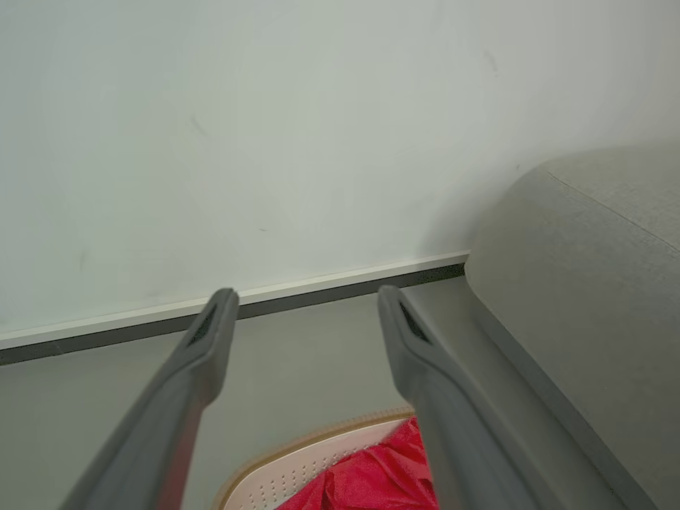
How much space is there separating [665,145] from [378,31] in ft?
1.411

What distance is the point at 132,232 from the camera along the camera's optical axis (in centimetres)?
48.6

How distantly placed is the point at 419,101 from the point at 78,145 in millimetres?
471

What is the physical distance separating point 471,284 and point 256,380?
408mm

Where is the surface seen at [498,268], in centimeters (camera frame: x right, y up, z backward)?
(24.4, -2.1, -56.7)

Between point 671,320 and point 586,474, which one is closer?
point 671,320

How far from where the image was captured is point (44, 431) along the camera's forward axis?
452mm

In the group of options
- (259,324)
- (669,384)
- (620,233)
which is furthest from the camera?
(259,324)

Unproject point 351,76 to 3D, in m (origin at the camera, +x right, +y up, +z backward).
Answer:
(0.015, 0.241, -0.479)

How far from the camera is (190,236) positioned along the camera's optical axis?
0.526m

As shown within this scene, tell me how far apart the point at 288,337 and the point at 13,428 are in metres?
0.457

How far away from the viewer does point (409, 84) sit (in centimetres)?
51.5

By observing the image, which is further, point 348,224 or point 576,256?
point 348,224

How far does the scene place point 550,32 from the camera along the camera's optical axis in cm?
54.8

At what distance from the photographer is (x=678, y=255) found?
0.378 meters

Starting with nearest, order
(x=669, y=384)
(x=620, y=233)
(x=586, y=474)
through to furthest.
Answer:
(x=669, y=384) < (x=620, y=233) < (x=586, y=474)

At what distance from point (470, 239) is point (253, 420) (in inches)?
22.12

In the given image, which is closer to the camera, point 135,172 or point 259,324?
point 135,172

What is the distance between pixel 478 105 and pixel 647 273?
33.5 cm

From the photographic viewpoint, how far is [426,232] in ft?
2.330

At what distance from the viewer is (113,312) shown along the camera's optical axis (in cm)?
55.3

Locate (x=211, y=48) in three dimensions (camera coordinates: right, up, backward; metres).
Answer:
(-0.150, 0.243, -0.397)

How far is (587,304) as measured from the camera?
17.30 inches
